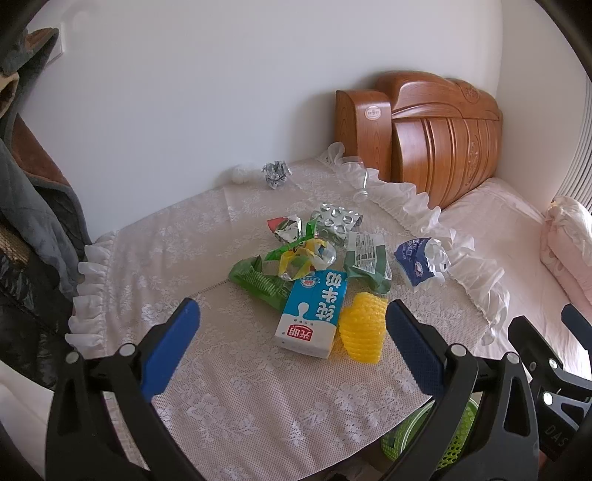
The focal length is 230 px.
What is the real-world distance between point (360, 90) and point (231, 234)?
0.47 metres

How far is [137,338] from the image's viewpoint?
26.3 cm

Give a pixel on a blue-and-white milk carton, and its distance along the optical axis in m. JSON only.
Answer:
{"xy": [313, 315], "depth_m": 0.246}

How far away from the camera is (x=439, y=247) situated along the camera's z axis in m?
0.28

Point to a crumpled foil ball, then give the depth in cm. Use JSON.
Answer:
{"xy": [276, 174], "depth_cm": 48.3}

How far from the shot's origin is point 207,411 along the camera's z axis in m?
0.20

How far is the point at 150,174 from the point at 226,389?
467mm

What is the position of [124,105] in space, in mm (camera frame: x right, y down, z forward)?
(-351, -285, 315)

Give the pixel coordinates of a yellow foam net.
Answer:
(361, 328)

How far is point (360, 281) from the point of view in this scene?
31.8 centimetres

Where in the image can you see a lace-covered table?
[241,389]

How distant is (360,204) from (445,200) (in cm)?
68.1

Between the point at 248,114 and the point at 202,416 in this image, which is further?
the point at 248,114

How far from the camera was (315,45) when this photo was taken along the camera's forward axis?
40.3cm

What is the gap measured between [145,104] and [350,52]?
0.52 m

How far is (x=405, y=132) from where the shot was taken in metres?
0.54

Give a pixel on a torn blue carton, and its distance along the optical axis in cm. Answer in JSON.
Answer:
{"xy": [420, 261], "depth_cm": 27.7}

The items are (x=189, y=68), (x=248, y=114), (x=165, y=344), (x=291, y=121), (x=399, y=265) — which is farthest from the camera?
(x=291, y=121)

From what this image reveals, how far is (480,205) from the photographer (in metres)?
0.90

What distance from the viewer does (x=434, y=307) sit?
27.3cm

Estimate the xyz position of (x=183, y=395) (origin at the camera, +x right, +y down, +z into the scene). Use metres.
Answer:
(-0.138, 0.195, 0.216)

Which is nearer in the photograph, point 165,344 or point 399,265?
point 165,344

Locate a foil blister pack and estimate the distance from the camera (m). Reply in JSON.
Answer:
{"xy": [335, 220], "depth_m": 0.361}
